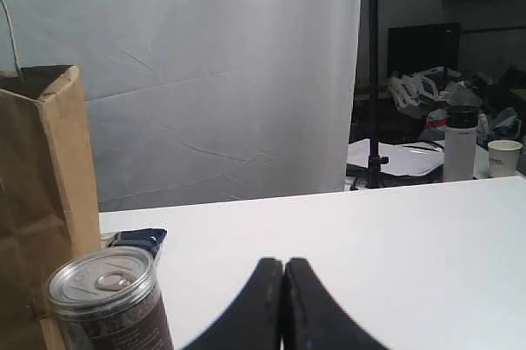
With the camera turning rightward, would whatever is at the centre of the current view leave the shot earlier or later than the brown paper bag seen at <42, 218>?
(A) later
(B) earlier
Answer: (A)
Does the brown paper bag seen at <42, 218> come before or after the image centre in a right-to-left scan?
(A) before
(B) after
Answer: (B)
